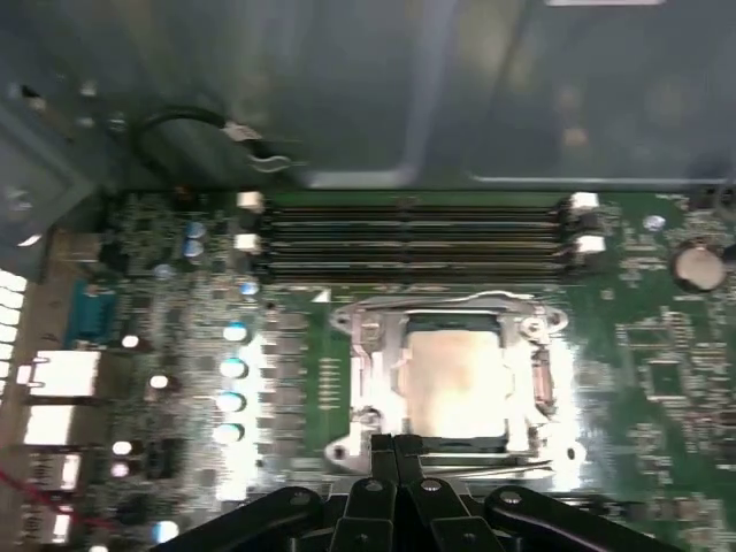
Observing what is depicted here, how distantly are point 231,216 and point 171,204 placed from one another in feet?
0.100

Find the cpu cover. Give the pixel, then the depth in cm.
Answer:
(375, 363), 19.2 cm

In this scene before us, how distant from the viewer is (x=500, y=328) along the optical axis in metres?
0.195

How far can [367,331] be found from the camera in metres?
0.196

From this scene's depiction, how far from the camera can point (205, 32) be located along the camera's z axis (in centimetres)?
13.6

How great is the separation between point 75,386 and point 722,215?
0.290 m

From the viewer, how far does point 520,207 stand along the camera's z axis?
214 mm

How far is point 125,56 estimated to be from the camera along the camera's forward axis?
143 millimetres

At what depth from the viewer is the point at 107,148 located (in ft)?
0.564

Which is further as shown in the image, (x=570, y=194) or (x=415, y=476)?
(x=570, y=194)

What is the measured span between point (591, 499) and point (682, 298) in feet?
0.323

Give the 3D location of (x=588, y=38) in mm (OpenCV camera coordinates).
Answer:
(66, -72, 134)

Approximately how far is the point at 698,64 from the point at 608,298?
0.098 m

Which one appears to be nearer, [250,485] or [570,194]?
[250,485]

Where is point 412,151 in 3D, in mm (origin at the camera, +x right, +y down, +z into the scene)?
(20, -55, 194)

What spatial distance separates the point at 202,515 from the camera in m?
0.180

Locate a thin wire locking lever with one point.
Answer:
[485,469]

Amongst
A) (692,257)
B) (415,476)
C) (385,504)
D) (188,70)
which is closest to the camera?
(385,504)

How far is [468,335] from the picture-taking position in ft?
0.629

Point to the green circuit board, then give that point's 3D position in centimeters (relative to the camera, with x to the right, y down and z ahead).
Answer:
(654,380), at (12.4, 4.2, 19.4)
